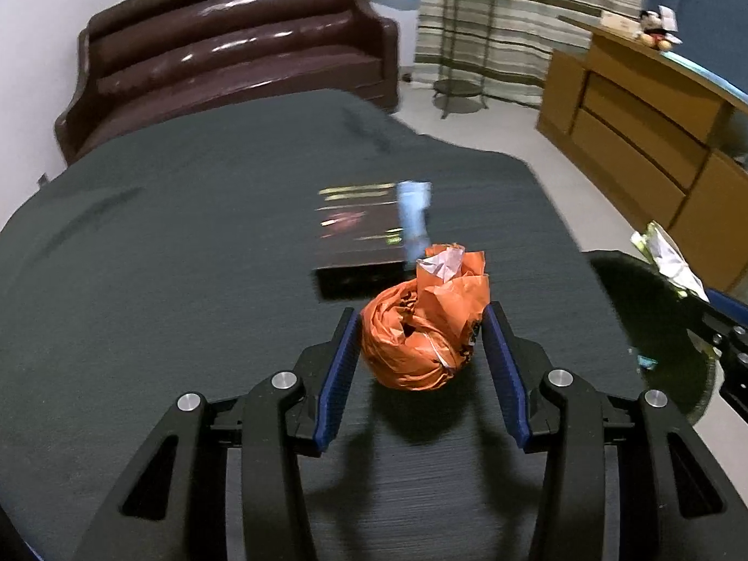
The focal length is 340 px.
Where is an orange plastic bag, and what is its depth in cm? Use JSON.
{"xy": [417, 327], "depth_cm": 11.2}
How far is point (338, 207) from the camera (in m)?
0.223
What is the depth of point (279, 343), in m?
0.165
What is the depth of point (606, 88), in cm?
112.4
